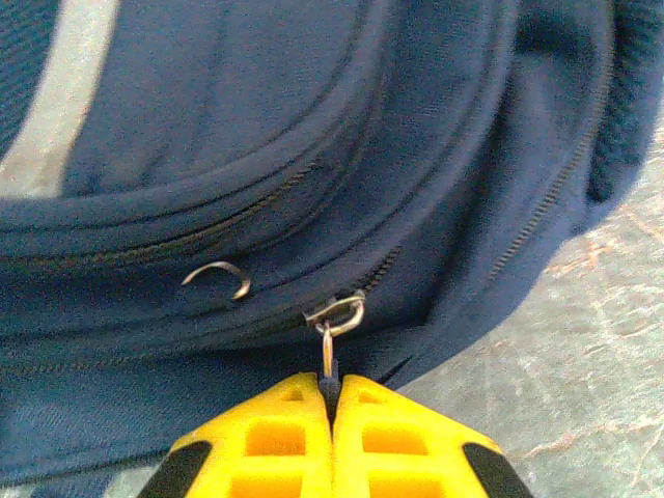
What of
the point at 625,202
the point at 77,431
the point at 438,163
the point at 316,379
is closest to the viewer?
the point at 316,379

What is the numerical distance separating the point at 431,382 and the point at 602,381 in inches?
2.66

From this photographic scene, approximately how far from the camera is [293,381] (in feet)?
0.282

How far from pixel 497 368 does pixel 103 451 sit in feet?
0.517

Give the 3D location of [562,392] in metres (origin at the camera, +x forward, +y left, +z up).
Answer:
(0.159, -0.090, -0.058)

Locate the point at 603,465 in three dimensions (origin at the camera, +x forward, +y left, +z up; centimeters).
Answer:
(15.2, -10.1, -8.3)

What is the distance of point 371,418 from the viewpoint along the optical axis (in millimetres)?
71

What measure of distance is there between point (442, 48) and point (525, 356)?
0.121 m

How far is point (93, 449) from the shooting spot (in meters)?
0.154

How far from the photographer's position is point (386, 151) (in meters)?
0.131

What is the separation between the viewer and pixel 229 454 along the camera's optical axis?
0.061 metres

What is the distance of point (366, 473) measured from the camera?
5.7cm

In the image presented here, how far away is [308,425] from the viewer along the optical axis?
70 millimetres

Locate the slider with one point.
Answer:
(339, 309)

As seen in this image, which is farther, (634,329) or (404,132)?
(634,329)

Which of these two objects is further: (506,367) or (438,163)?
(506,367)

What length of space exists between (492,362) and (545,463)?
0.041 meters

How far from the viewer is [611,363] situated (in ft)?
0.528
